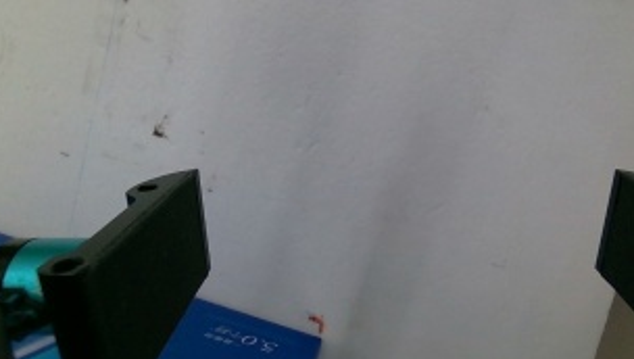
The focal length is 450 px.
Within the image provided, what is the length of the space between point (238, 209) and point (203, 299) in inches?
2.15

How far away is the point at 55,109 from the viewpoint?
270 mm

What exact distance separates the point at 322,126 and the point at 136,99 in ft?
0.344

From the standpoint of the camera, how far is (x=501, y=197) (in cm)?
22.6

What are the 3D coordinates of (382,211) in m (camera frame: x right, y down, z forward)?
(0.035, 0.017, 0.238)

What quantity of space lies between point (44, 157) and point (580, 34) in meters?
0.298

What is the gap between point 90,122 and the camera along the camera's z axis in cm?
26.6

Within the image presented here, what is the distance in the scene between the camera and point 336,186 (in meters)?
0.242

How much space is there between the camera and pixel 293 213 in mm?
247

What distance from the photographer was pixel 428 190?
23.3cm

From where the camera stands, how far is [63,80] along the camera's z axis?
26.8 centimetres

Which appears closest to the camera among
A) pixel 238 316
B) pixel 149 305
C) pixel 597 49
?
pixel 149 305

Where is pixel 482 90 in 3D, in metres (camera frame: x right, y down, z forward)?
(0.085, -0.046, 0.225)

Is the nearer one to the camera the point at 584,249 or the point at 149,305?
the point at 149,305

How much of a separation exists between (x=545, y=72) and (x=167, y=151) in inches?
8.06

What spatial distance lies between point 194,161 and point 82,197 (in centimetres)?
7.0

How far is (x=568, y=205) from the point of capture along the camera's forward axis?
22.1 cm

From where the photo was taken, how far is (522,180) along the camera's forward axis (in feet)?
0.735

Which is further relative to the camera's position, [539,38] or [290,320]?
[290,320]

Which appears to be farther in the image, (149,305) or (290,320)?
(290,320)

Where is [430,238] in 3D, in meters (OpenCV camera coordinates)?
(0.060, 0.031, 0.234)

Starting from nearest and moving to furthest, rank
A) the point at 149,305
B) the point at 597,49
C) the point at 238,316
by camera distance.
1. the point at 149,305
2. the point at 597,49
3. the point at 238,316

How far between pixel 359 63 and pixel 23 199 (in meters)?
0.207
